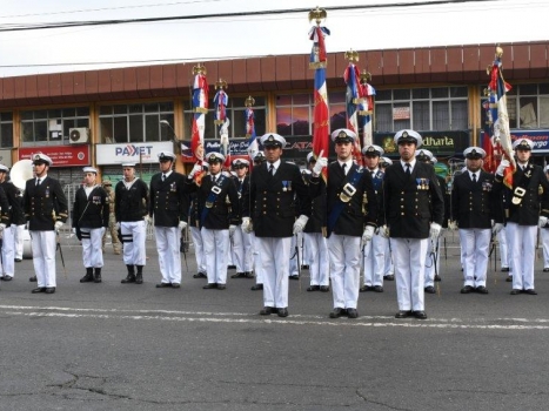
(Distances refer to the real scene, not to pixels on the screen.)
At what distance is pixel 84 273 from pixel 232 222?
3.56 m

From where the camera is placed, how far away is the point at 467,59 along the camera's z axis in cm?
3432

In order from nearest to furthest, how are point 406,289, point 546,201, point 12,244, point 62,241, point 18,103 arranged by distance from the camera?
point 406,289, point 546,201, point 12,244, point 62,241, point 18,103

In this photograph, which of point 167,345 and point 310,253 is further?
point 310,253

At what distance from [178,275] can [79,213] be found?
2.49m

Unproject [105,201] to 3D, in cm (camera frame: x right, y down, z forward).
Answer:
(-289, -7, 1388)

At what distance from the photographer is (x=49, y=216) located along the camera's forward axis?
12.3 m

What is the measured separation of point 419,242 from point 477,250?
275 cm

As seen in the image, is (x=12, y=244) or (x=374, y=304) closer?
(x=374, y=304)

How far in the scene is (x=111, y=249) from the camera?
22.4 m

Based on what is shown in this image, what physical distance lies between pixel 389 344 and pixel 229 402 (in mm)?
2373

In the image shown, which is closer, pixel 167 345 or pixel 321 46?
pixel 167 345

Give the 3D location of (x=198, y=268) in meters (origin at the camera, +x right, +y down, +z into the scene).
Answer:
(-1.38, 1.13, 14.64)

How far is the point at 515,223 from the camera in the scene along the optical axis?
11877 mm

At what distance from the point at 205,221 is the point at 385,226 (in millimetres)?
3927

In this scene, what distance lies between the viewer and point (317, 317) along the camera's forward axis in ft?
30.3

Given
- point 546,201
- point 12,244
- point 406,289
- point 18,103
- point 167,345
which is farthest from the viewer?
point 18,103

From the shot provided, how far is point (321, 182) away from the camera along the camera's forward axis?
920cm

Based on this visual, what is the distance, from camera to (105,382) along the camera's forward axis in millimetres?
6208

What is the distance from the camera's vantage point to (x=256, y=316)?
9.38m

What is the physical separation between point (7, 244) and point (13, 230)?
0.90ft

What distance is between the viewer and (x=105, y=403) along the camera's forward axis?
18.4 feet

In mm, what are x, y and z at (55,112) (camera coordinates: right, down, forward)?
(-11535, -4929, 42848)
